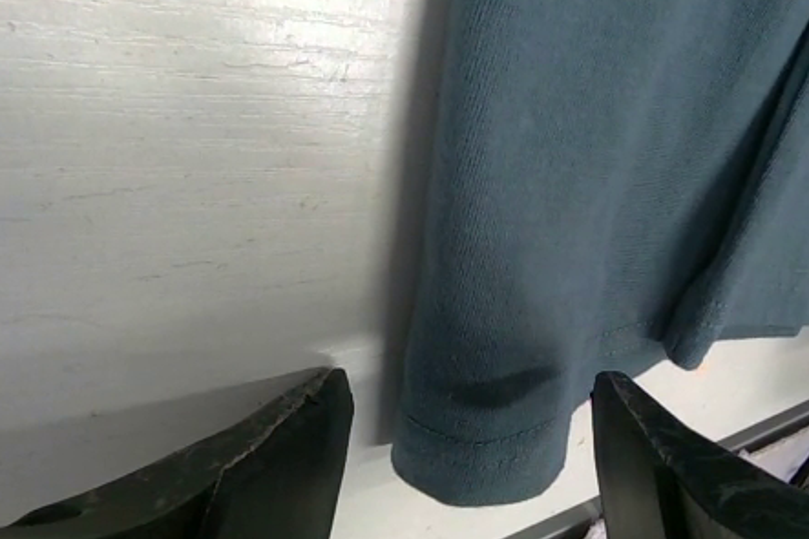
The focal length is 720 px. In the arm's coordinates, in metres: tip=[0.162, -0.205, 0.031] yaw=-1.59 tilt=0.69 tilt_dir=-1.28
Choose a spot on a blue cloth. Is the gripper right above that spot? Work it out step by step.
Blue cloth: at (718, 64)
Spot straight below the gripper: (464, 383)
Error right in the picture ≈ 0.074 m
Error up in the picture ≈ 0.049 m
Picture right, in the arm's axes = (cos(yaw), sin(yaw)) = (cos(-1.59), sin(-1.59)) = (-0.019, -1.000)
Picture up, in the arm's axes = (-sin(yaw), cos(yaw)) = (1.000, -0.019)
Move = error right · picture right + error up · picture up = 0.074 · (-0.019, -1.000) + 0.049 · (1.000, -0.019) = (0.048, -0.075) m
New position = tip + move = (0.162, -0.205) + (0.048, -0.075) = (0.210, -0.280) m
Distance to move = √(0.048² + (-0.075)²) = 0.089 m
Lined up (within 0.02 m)? 0.089 ≥ 0.02, so no
